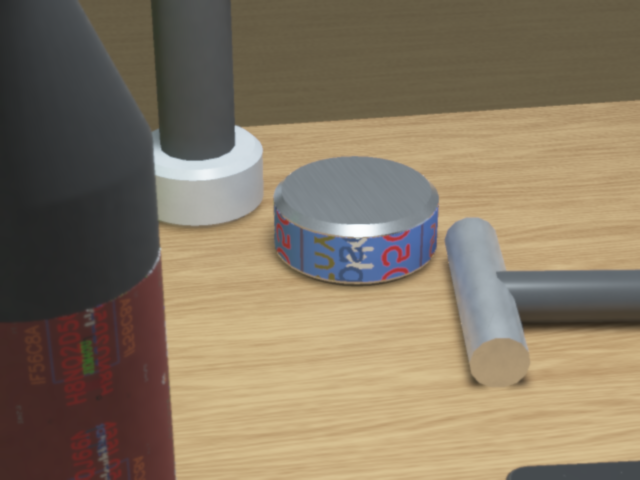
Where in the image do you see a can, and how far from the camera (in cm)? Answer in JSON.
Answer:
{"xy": [356, 220], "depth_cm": 66.3}

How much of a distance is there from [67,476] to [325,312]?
0.880ft

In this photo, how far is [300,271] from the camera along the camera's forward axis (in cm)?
68.0

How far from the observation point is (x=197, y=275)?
68.5 cm

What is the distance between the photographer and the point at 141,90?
289.1 cm

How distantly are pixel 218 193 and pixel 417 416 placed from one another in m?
0.193

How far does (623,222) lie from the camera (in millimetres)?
734

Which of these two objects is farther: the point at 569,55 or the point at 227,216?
the point at 569,55

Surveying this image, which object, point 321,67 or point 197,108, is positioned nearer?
point 197,108

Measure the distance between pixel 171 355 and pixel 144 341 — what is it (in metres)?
0.225

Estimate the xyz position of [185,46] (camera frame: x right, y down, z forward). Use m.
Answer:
(-0.069, -0.099, 0.689)

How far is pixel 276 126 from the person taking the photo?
84.2 centimetres

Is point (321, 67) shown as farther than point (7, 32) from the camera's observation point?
Yes

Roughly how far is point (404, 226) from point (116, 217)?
1.008ft

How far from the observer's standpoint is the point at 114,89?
1.225ft

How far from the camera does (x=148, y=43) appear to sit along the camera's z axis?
313.1 cm

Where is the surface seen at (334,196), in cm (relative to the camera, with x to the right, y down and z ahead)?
(0.7, -2.2, 68.5)

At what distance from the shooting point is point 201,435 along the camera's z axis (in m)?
0.571
